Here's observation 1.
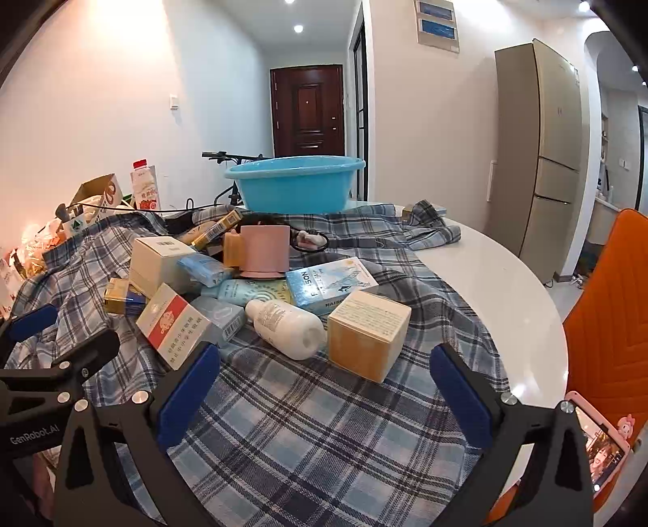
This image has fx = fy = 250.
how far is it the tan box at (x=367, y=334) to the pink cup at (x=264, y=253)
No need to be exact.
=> 7 inches
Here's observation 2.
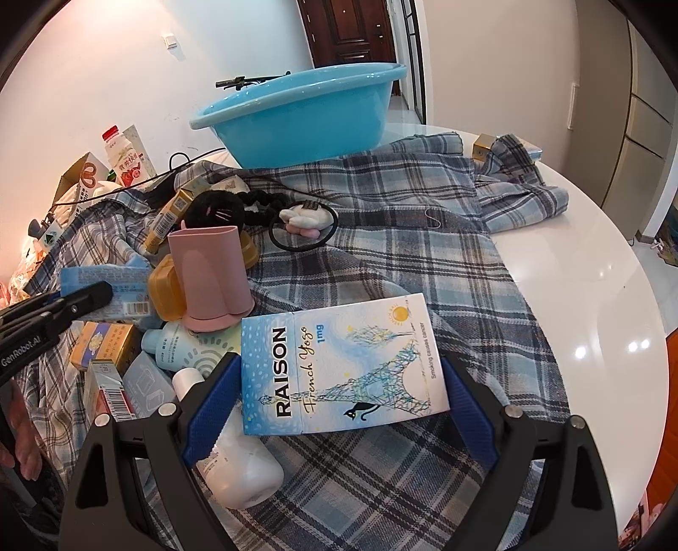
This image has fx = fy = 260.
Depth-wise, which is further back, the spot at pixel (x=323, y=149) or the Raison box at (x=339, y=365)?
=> the spot at pixel (x=323, y=149)
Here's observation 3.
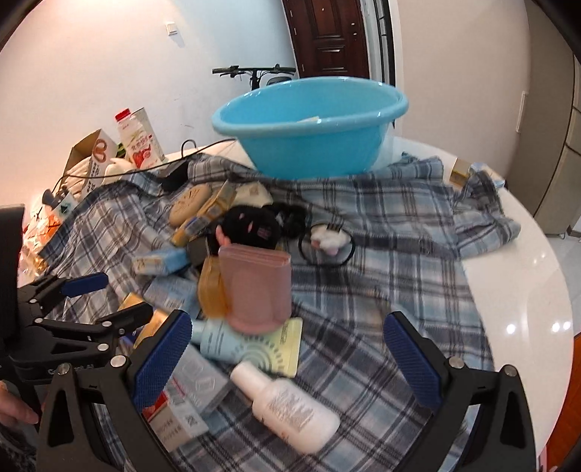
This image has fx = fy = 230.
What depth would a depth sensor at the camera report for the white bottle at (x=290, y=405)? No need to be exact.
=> 5 inches
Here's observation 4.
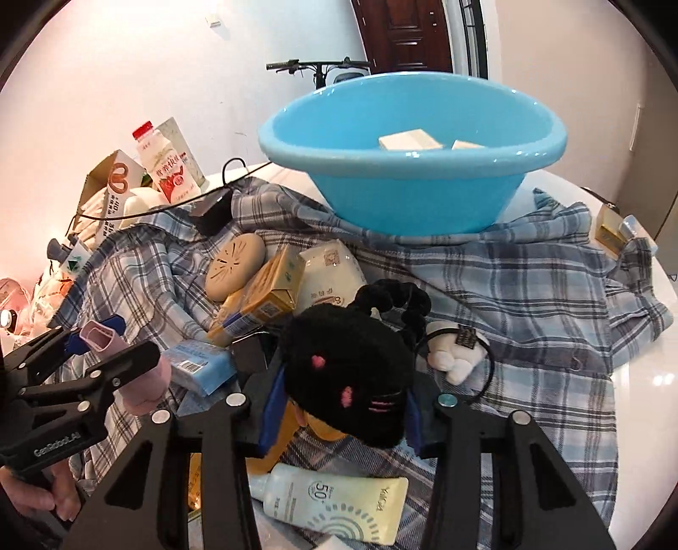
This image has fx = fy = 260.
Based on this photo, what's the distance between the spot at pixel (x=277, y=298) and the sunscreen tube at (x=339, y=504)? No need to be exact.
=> 5 inches
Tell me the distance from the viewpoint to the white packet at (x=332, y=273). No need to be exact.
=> 8 inches
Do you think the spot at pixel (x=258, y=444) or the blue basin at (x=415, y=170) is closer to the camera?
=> the spot at pixel (x=258, y=444)
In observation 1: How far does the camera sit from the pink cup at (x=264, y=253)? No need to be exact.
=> 11 inches
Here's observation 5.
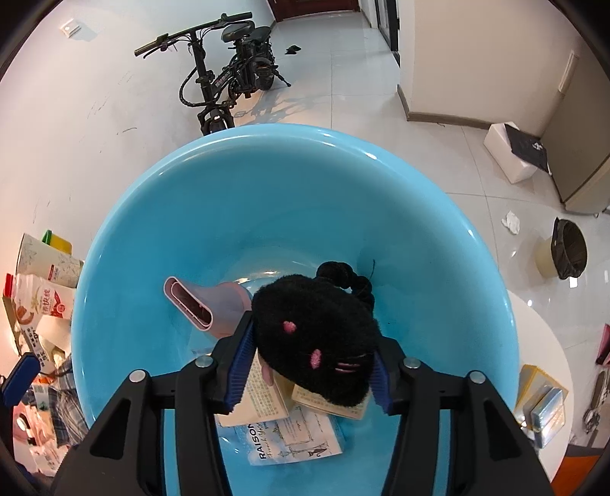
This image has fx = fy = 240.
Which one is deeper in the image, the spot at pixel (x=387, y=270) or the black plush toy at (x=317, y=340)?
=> the spot at pixel (x=387, y=270)
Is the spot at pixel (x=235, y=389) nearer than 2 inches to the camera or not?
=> no
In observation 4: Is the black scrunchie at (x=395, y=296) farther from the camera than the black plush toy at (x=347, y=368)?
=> yes
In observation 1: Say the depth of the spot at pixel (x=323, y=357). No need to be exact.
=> 8 inches
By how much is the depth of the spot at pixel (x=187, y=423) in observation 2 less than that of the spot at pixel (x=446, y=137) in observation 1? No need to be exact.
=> 51 inches
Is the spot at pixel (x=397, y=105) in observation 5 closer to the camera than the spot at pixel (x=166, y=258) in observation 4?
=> no
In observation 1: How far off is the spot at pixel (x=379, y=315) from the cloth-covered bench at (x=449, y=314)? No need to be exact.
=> 3 inches
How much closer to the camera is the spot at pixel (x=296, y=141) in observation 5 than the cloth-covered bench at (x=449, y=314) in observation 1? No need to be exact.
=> 4 inches
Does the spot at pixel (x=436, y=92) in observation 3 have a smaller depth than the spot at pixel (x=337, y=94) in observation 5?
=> yes
